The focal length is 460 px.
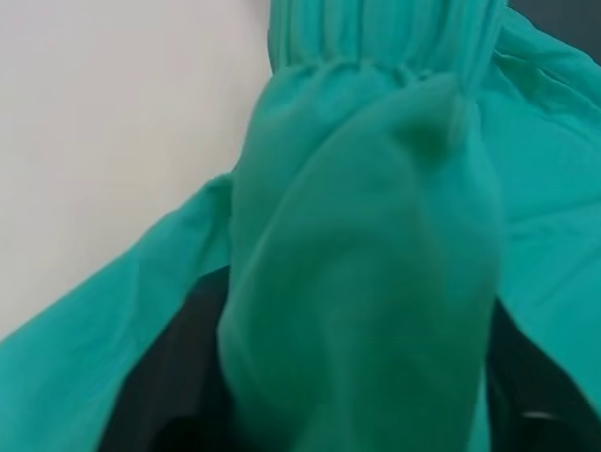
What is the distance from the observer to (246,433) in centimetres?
6.4

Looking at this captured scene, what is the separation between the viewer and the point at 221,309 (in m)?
0.067

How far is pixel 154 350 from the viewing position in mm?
61

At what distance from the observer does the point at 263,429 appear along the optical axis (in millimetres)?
63

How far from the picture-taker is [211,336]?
62mm

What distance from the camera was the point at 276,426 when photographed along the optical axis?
0.207ft

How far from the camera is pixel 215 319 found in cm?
6.5
